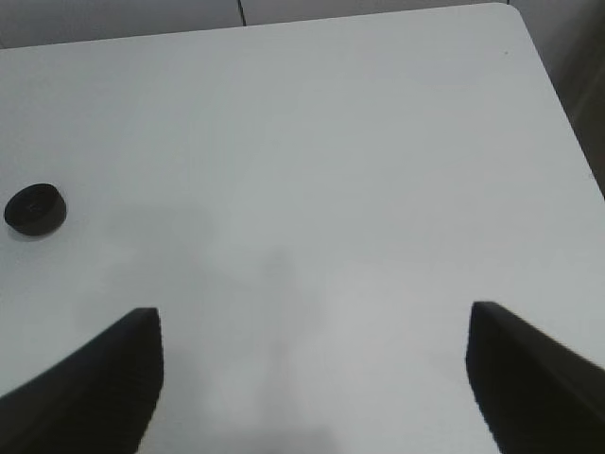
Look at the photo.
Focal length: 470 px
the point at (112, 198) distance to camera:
0.45 metres
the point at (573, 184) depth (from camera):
0.42 metres
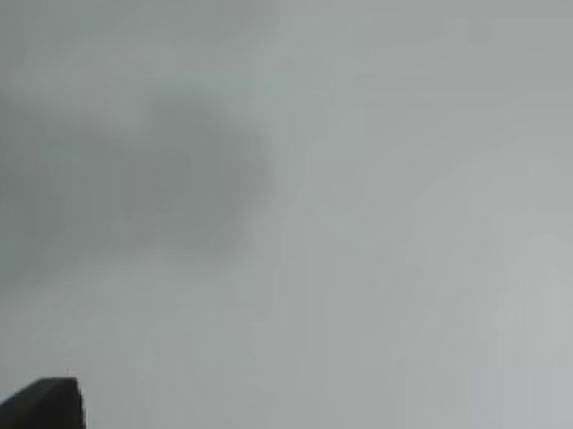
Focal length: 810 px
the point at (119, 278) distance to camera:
0.34 metres
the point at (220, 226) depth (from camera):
0.34 metres
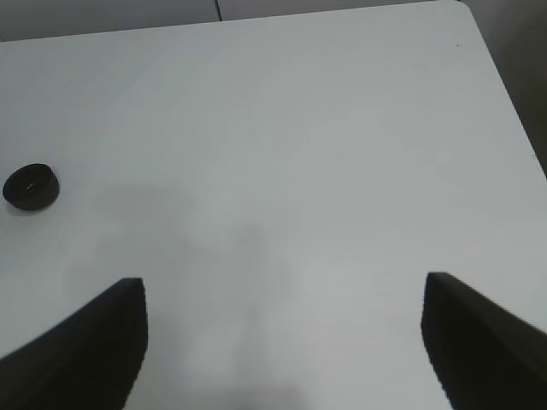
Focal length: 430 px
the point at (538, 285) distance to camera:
0.35 metres
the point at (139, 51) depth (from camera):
0.56 metres
